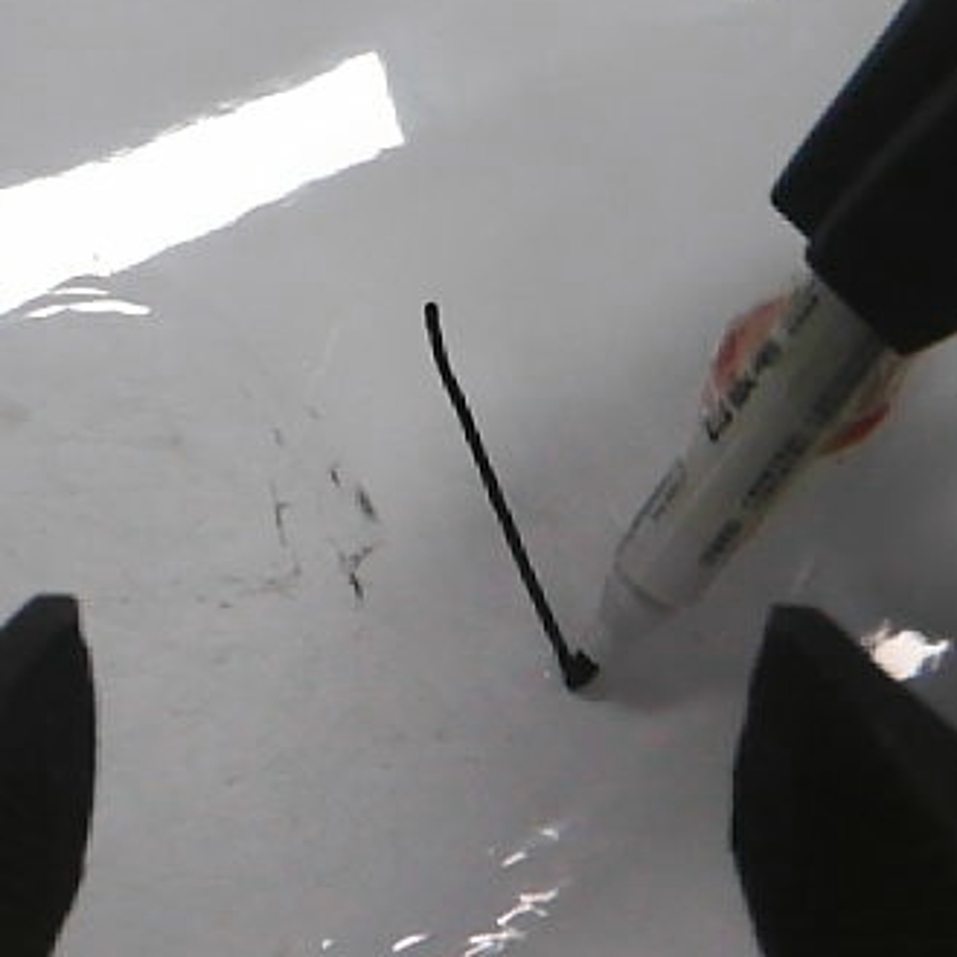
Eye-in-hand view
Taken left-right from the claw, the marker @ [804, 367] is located 6 cm to the right.
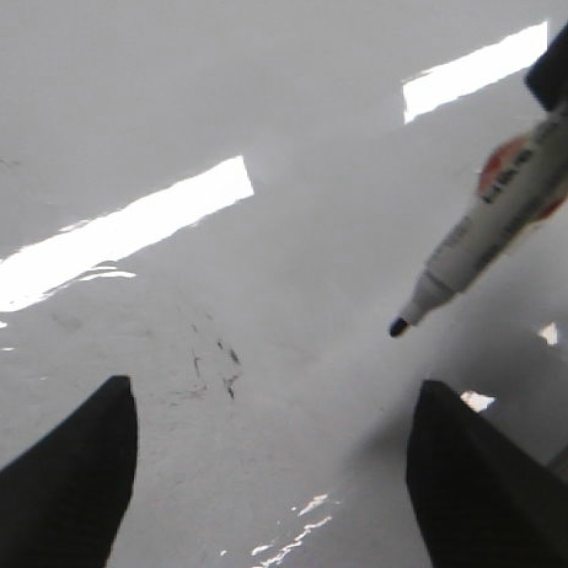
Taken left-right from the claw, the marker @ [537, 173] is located 8 cm to the right.
